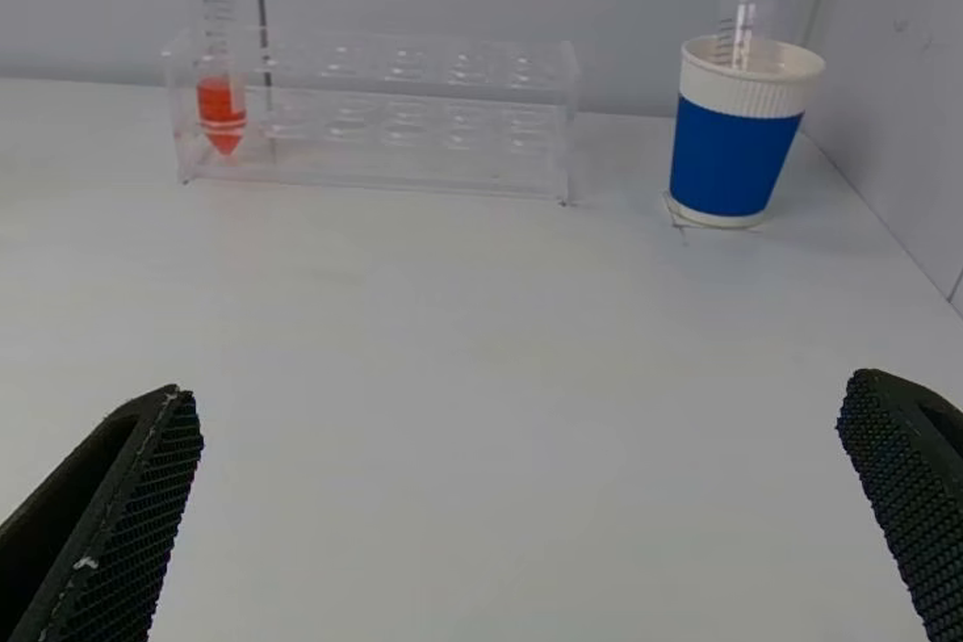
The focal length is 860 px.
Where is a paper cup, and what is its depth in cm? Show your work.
Position in the image: (742, 105)
Endpoints: (736, 227), (752, 70)
Size in pixels = √((752 − 736)² + (227 − 70)²) = 158 px
Real size ≈ 8.9 cm
Distance = focal length × real size ÷ size in pixels = 860 × 8.9 ÷ 158 = 48.4 cm
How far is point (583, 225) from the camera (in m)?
0.494
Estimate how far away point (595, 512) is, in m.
0.309
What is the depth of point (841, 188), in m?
0.563
